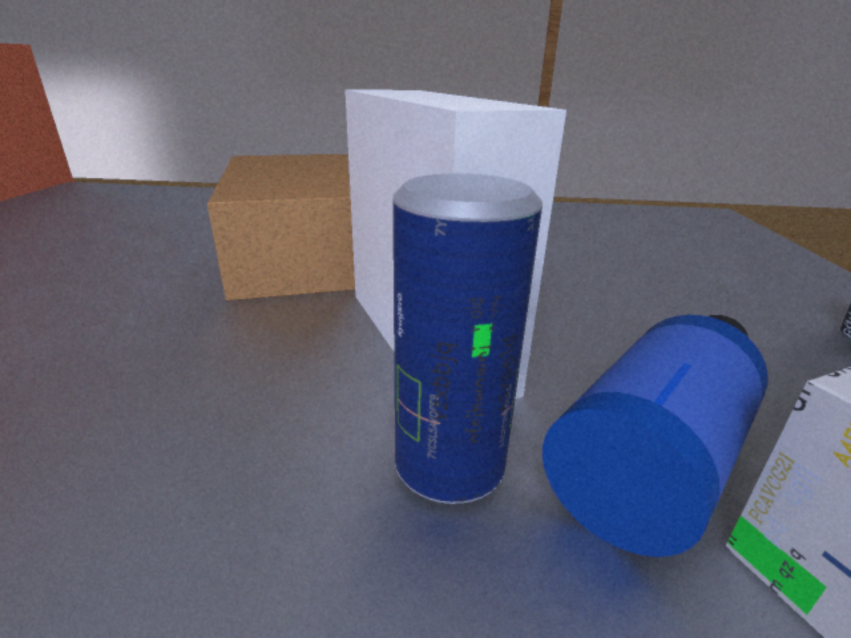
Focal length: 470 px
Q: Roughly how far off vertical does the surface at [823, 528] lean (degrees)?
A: 0
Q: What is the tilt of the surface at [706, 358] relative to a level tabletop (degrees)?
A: 13
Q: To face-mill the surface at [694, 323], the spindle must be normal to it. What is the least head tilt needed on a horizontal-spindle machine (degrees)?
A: 79
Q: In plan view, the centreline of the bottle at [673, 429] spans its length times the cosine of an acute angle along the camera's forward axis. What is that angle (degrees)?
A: 41
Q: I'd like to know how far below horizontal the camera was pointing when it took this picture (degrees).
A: 28
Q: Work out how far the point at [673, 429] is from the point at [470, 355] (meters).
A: 0.076
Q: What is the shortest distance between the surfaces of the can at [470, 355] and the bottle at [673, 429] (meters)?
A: 0.015
